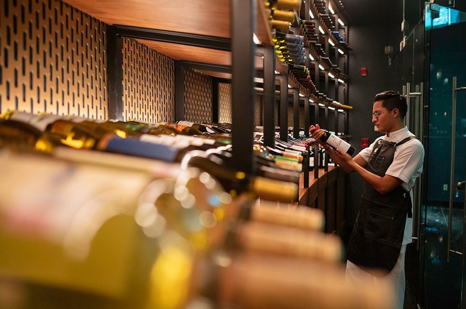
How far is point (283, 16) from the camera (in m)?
1.390
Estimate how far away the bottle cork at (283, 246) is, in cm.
41.1
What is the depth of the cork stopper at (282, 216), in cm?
51.1
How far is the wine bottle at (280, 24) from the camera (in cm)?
139.9
